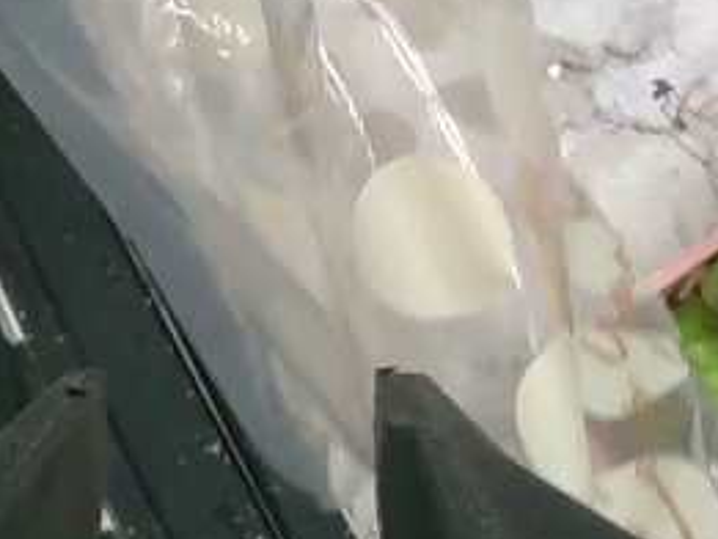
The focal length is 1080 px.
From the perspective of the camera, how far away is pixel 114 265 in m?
0.500

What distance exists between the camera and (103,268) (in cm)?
50.1

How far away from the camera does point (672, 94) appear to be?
46.9 centimetres

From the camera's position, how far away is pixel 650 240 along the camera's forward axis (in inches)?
18.09

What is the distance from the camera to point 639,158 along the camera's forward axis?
18.36 inches

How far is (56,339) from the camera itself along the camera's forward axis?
49.8 centimetres

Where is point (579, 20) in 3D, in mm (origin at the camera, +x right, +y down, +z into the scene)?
(97, -110, 481)

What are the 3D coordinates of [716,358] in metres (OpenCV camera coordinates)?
(0.120, 0.030, 0.372)

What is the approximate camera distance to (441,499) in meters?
0.098

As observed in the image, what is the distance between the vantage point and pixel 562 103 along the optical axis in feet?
1.562

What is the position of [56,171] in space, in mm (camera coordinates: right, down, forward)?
(-147, -47, 513)

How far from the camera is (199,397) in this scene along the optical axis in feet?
1.582
